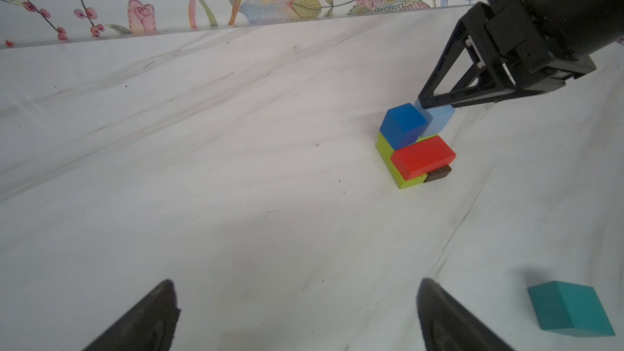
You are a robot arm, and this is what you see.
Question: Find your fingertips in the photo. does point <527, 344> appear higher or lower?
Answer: lower

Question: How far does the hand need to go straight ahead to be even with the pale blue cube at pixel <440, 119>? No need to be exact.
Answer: around 18 cm

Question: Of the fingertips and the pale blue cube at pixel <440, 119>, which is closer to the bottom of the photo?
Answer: the fingertips

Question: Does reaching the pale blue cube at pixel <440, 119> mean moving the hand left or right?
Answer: right

